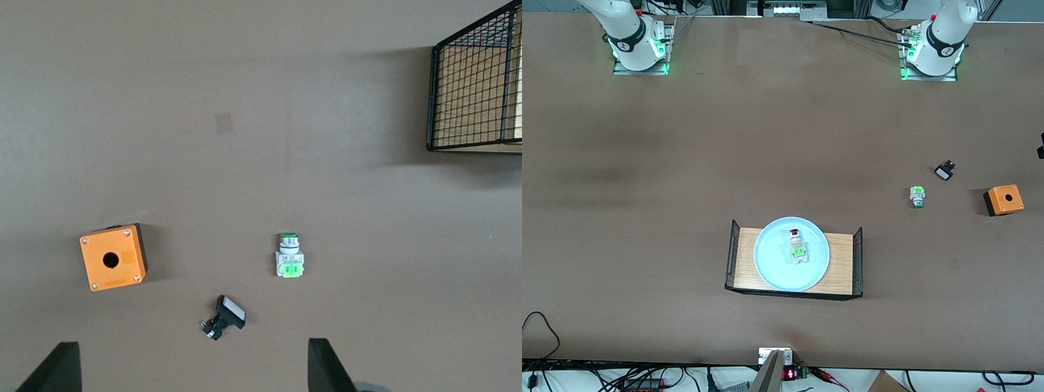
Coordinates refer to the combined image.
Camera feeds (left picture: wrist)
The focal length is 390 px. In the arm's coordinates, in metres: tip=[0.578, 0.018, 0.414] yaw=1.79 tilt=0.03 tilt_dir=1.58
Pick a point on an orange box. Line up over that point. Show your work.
Orange box: at (110, 257)
Spot straight below the gripper: (207, 218)
Gap right in the image ≈ -0.132 m
Gap up in the image ≈ -0.042 m
Image right, in the arm's axes = (cos(yaw), sin(yaw)) = (cos(1.79), sin(1.79)) = (-0.217, 0.976)
Image up, in the arm's axes = (-sin(yaw), cos(yaw)) = (-0.976, -0.217)
Move = gap right × image right + gap up × image up = -0.132 × (-0.217, 0.976) + (-0.042) × (-0.976, -0.217) = (0.070, -0.120) m
New position = tip + move = (0.578, 0.018) + (0.070, -0.120) = (0.648, -0.102) m
Length of the move = √(0.070² + (-0.120)²) = 0.139 m
Already lined up (within 0.02 m)? 0.139 ≥ 0.02, so no
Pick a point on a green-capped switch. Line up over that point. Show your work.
Green-capped switch: at (289, 254)
Spot straight below the gripper: (207, 218)
Gap right in the image ≈ 0.119 m
Gap up in the image ≈ -0.053 m
Image right, in the arm's axes = (cos(yaw), sin(yaw)) = (cos(1.79), sin(1.79)) = (-0.217, 0.976)
Image up, in the arm's axes = (-sin(yaw), cos(yaw)) = (-0.976, -0.217)
Move = gap right × image right + gap up × image up = 0.119 × (-0.217, 0.976) + (-0.053) × (-0.976, -0.217) = (0.026, 0.128) m
New position = tip + move = (0.578, 0.018) + (0.026, 0.128) = (0.604, 0.146) m
Length of the move = √(0.026² + 0.128²) = 0.131 m
Already lined up (within 0.02 m)? 0.131 ≥ 0.02, so no
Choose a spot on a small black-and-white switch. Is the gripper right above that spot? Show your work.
Small black-and-white switch: at (226, 316)
Spot straight below the gripper: (207, 218)
Gap right in the image ≈ 0.025 m
Gap up in the image ≈ -0.141 m
Image right, in the arm's axes = (cos(yaw), sin(yaw)) = (cos(1.79), sin(1.79)) = (-0.217, 0.976)
Image up, in the arm's axes = (-sin(yaw), cos(yaw)) = (-0.976, -0.217)
Move = gap right × image right + gap up × image up = 0.025 × (-0.217, 0.976) + (-0.141) × (-0.976, -0.217) = (0.132, 0.055) m
New position = tip + move = (0.578, 0.018) + (0.132, 0.055) = (0.710, 0.073) m
Length of the move = √(0.132² + 0.055²) = 0.143 m
Lined up (within 0.02 m)? 0.143 ≥ 0.02, so no
